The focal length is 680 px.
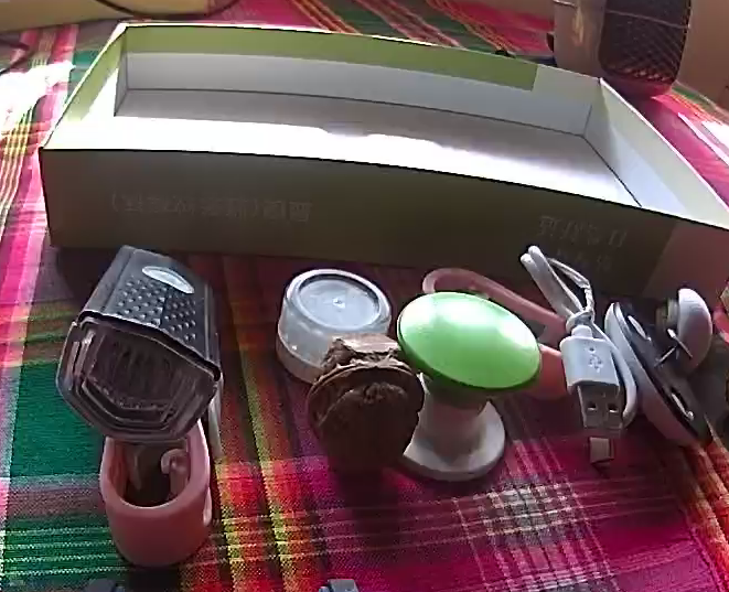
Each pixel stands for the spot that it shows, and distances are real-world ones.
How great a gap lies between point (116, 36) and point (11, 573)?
9.54 inches

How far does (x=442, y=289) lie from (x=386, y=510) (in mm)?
69

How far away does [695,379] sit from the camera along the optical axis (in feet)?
0.678

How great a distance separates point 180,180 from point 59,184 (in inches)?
1.44

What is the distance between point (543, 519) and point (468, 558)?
2.4 centimetres

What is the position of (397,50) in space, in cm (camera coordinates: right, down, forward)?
(2.0, -12.1, 32.0)

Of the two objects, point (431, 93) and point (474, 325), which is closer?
point (474, 325)

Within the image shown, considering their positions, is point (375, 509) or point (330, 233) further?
point (330, 233)

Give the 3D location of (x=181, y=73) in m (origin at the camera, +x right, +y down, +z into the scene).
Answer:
(-0.083, -0.111, 0.311)

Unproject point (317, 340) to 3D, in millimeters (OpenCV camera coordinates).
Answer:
(-11, 11, 163)

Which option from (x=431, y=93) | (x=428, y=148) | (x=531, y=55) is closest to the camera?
(x=428, y=148)

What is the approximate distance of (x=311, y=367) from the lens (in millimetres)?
167

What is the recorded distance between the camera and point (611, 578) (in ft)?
0.460

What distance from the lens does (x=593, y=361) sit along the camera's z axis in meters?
0.166

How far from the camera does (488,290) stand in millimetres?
190

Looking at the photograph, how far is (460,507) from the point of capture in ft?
0.489

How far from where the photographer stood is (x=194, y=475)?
0.122 metres

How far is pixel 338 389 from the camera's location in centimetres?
13.7

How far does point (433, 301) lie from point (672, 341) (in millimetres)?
89

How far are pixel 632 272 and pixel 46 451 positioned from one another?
19.6 centimetres

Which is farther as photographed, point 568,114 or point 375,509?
point 568,114

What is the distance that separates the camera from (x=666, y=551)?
14.9 cm

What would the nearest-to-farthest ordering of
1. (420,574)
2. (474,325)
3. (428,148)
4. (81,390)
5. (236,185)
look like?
1. (81,390)
2. (420,574)
3. (474,325)
4. (236,185)
5. (428,148)
